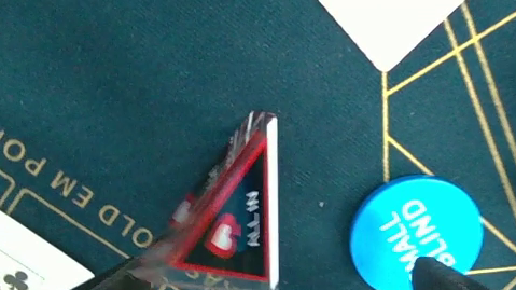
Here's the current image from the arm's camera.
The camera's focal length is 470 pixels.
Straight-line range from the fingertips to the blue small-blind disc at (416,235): 2.2 in.
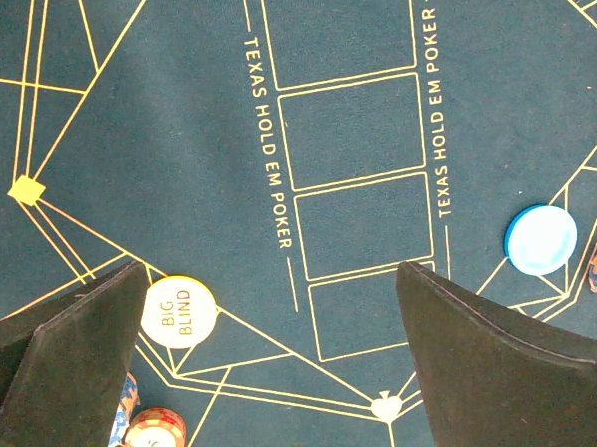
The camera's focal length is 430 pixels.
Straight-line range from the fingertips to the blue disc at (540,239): 9.1 in.
